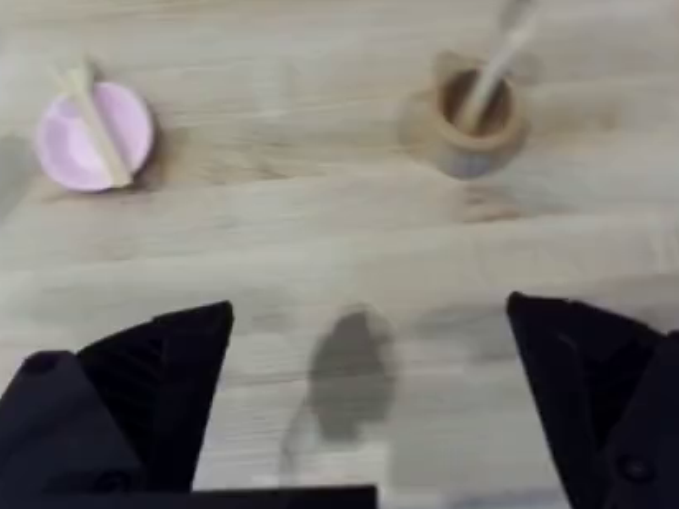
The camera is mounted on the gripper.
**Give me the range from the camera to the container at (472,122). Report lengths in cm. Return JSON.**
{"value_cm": 37.1}

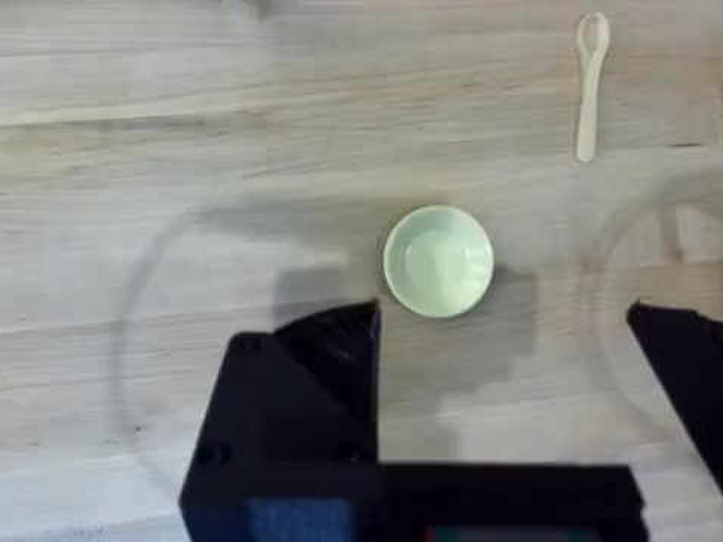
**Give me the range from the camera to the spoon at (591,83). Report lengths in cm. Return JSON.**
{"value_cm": 40.6}

